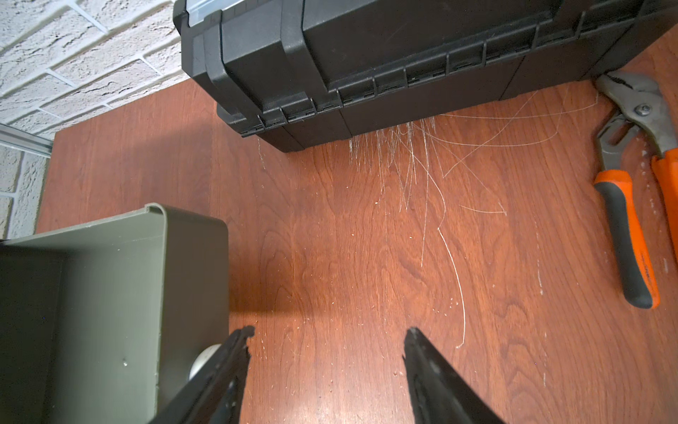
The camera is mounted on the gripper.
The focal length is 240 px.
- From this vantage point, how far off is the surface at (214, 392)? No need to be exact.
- 69 millimetres
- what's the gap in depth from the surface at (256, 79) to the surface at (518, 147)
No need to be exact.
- 48 millimetres
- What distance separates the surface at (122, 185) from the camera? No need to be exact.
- 472 millimetres
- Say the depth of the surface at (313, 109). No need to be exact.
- 226 millimetres
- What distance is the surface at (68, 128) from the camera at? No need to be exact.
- 575 millimetres
